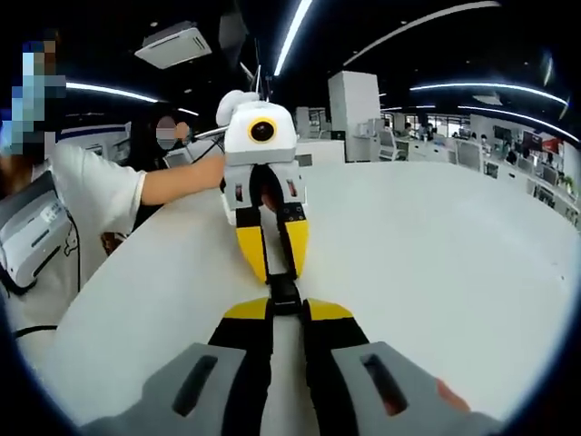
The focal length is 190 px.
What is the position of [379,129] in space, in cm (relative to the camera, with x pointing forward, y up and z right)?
(345.4, 187.4, 190.6)

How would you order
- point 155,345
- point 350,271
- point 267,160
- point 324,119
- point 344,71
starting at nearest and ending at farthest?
point 155,345, point 350,271, point 267,160, point 344,71, point 324,119

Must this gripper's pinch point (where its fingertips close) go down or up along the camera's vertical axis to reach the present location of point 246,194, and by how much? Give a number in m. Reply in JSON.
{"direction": "up", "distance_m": 0.077}

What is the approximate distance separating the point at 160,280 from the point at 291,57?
4.830 meters

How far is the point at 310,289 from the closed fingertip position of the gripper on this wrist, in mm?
16

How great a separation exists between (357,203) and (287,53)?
4.075m

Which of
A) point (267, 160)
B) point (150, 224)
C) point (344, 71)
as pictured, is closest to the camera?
point (267, 160)

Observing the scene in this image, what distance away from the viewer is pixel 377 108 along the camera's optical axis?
397.6 centimetres

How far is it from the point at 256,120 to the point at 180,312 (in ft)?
0.598

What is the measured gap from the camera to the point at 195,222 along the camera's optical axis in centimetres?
29.1

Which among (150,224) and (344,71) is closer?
(150,224)

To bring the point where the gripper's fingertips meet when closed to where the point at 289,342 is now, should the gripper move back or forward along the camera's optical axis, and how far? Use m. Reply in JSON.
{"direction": "back", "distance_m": 0.028}

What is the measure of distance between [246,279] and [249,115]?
0.493 feet

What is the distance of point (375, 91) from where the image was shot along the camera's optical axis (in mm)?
3806

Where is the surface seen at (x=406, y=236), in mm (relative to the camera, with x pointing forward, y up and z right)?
(193, -22, 134)

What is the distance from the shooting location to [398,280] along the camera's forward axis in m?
0.135

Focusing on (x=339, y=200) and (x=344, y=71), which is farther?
(x=344, y=71)

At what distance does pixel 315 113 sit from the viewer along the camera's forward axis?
512.3cm

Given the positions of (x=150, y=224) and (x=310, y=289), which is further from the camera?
(x=150, y=224)

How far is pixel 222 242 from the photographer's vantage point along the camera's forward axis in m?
0.223

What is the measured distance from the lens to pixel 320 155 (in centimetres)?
207.2

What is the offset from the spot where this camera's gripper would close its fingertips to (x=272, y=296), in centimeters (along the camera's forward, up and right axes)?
(0.6, -0.3, -2.4)

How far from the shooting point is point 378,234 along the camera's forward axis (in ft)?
0.672

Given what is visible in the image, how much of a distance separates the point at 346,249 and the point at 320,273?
0.045 metres

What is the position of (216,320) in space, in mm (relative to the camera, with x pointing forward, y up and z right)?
(118, -75, -54)

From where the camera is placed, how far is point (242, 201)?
17.9 cm
